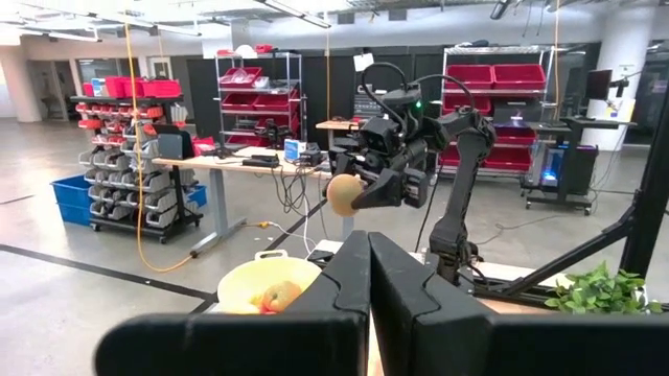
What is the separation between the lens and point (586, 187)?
139.30 inches

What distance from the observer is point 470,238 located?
9.922 feet

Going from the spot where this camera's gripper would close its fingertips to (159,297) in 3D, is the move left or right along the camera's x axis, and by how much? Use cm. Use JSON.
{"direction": "left", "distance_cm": 117.2}

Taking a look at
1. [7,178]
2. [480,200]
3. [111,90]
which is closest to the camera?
[111,90]

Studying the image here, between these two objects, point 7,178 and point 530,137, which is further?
point 7,178

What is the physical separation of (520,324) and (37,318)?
9.094 ft

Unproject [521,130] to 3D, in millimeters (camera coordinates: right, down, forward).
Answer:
(2230, -741, 4082)

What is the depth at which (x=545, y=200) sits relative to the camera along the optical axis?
12.306ft

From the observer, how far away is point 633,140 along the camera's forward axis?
14.145 ft

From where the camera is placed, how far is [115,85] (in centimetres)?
261.8

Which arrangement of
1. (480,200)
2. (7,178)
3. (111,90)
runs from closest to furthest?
(111,90) < (480,200) < (7,178)

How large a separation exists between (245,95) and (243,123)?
440 millimetres

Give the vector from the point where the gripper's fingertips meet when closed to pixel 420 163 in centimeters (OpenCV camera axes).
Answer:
(13.2, -6.6, 46.7)

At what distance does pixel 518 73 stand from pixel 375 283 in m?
4.67

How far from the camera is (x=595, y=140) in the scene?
3.63 meters

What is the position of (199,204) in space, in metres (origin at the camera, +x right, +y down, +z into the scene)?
(-1.401, 0.133, 3.425)

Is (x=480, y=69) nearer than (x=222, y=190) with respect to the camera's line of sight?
No

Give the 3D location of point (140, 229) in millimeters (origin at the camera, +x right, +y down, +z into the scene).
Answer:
(-1676, 326, 2865)

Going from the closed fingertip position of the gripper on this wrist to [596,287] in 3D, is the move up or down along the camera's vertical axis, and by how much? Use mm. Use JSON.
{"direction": "down", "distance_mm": 160}

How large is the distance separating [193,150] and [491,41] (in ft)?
13.55

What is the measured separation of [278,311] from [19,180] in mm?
5611

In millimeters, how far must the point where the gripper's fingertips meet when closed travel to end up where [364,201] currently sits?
378

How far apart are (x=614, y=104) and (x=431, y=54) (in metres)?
2.17

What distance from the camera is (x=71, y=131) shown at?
580.0 centimetres

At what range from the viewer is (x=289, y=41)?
17.231ft

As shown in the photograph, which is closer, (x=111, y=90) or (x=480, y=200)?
(x=111, y=90)

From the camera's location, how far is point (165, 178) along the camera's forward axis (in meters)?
2.88
